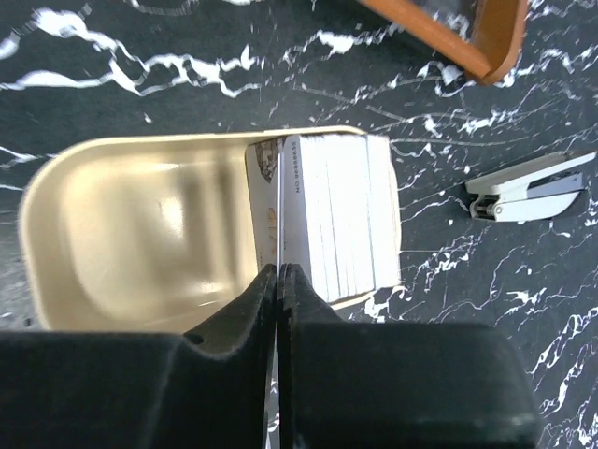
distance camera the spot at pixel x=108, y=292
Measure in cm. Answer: ~19.1 cm
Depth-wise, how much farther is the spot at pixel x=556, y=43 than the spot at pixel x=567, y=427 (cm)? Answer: ~33.5 cm
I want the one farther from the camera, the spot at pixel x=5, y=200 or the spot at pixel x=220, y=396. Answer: The spot at pixel x=5, y=200
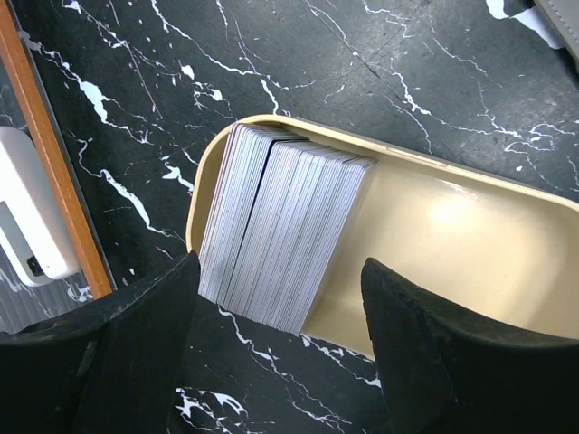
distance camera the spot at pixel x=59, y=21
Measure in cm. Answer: ~21.6 cm
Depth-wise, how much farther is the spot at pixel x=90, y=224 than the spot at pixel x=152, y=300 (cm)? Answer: ~15.2 cm
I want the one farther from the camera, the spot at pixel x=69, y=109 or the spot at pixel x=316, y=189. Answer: The spot at pixel x=69, y=109
